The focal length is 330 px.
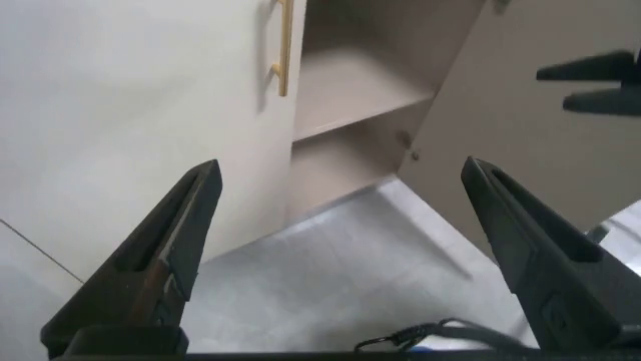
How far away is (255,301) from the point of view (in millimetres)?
787

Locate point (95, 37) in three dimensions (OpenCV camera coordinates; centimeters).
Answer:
(-19.5, -12.7, 27.6)

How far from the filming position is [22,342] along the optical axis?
1.279ft

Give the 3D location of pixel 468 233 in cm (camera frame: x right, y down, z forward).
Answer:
(35.4, 11.7, 77.9)

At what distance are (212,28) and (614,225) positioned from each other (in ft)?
4.505

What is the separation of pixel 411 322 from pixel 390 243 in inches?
8.45

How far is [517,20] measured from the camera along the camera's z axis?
524mm

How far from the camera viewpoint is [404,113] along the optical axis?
81.4 cm

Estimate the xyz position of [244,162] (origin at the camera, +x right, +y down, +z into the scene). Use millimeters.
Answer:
(-121, -34, 516)

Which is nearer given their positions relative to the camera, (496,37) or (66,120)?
(66,120)

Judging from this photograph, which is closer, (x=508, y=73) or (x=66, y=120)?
(x=66, y=120)

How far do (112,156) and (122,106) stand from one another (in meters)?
0.071

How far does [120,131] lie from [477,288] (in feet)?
3.010

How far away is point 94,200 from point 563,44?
69.3 cm

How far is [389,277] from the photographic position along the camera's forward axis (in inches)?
34.24

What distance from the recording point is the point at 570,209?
545 millimetres

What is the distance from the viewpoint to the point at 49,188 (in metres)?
0.358

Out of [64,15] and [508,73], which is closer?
[64,15]

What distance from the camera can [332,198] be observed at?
0.799m

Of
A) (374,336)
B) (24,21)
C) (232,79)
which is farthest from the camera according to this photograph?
(374,336)

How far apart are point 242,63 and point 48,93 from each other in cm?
18.9

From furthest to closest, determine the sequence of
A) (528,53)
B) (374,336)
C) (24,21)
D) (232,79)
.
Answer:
(374,336)
(528,53)
(232,79)
(24,21)

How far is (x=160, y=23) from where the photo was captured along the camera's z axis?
0.297m
